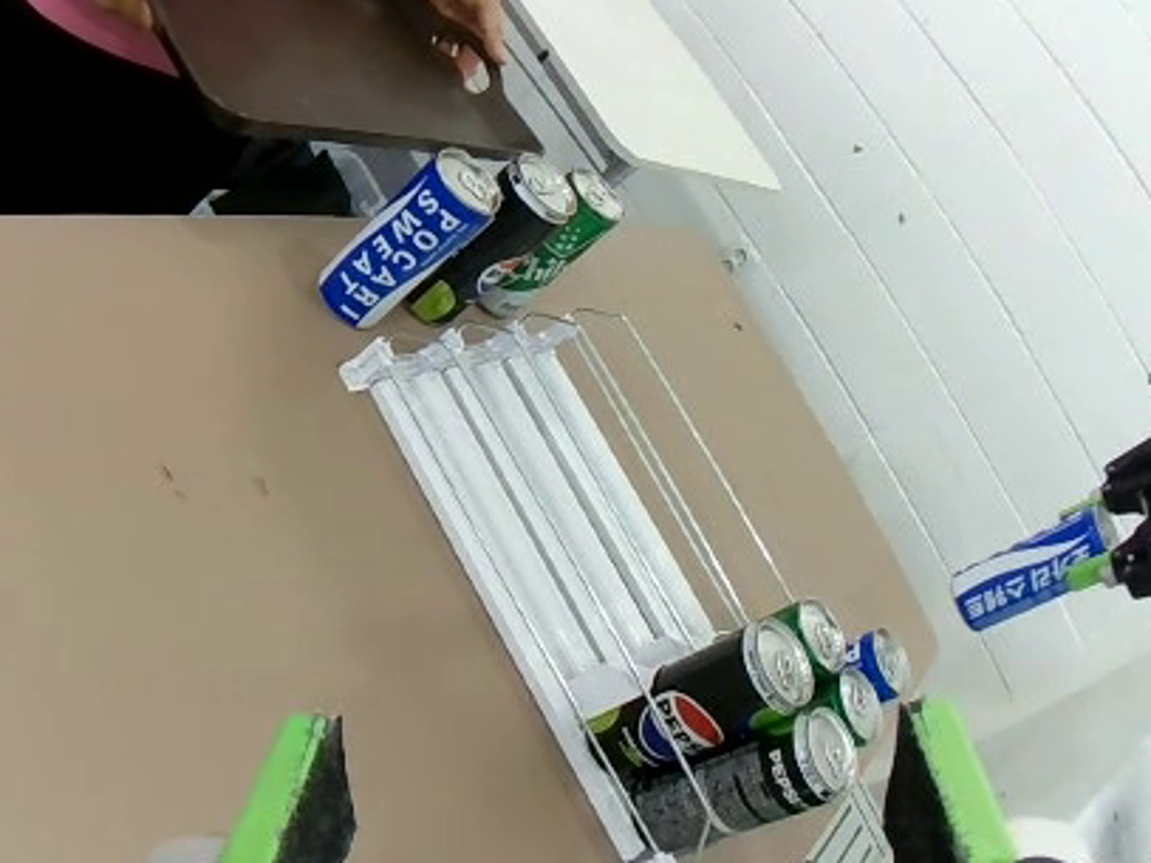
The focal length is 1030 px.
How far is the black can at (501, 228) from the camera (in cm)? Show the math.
Physical size ~ 14.3 cm
Edge pixels: (415, 316), (558, 172)
Size in pixels = sqrt((558 - 415)**2 + (316 - 172)**2) = 203 px
Depth = focal length * physical size / size in pixels = 1030 * 14.3 / 203 = 72.6 cm
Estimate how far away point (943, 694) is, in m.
1.996
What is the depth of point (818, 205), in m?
2.009
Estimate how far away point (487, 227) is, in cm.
68.1
